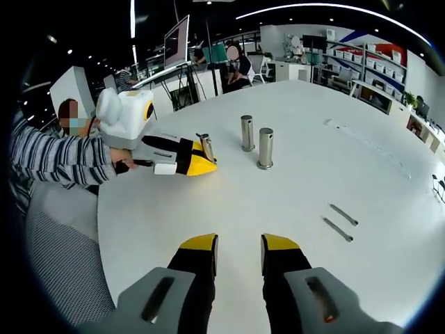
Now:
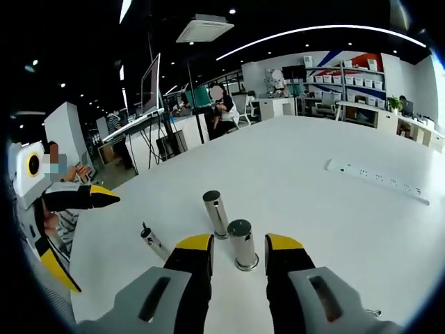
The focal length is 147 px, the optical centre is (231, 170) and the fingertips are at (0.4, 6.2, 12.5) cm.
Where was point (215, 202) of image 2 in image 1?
[249, 120]
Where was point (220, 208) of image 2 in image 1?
[251, 127]
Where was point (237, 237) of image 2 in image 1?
[264, 136]
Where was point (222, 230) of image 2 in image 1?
[249, 145]
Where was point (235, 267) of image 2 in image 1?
[256, 167]
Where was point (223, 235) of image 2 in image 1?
[249, 149]
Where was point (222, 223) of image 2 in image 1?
[250, 139]
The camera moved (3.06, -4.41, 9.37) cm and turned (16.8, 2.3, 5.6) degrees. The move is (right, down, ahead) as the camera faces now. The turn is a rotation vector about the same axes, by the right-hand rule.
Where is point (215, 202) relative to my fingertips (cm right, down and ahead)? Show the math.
In image 1: (249, 120)
Lens distortion: too large to triangulate
Depth by eye ≈ 14.7 cm
Right of the camera = (x - centre x) * depth / focal length = (215 - 231) * 14.7 / 147 = -1.6 cm
Down from the camera = (y - centre y) * depth / focal length = (202 - 170) * 14.7 / 147 = 3.2 cm
Offset = (right, down, depth) - fingertips = (-1.6, 3.2, 14.7) - (0.4, 6.2, 12.5) = (-2.0, -3.0, 2.2) cm
Would closing now pinch that exact spot? no
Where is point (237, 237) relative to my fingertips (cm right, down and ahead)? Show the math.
In image 1: (264, 136)
Lens distortion: too large to triangulate
Depth by eye ≈ 10.4 cm
Right of the camera ≈ 0.5 cm
Down from the camera ≈ 5.1 cm
Offset = (right, down, depth) - fingertips = (0.5, 5.1, 10.4) - (0.4, 6.2, 12.5) = (0.1, -1.1, -2.1) cm
Would closing now pinch that exact spot? maybe
